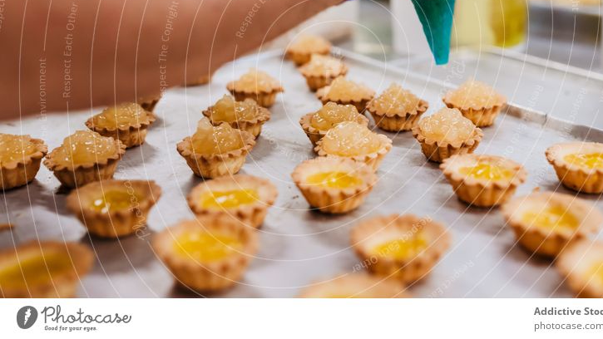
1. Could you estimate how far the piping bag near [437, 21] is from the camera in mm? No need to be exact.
Maybe 641 mm.
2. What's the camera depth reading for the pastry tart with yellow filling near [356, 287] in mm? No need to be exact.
The depth is 452 mm.
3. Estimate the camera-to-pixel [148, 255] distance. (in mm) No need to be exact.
Its depth is about 481 mm.
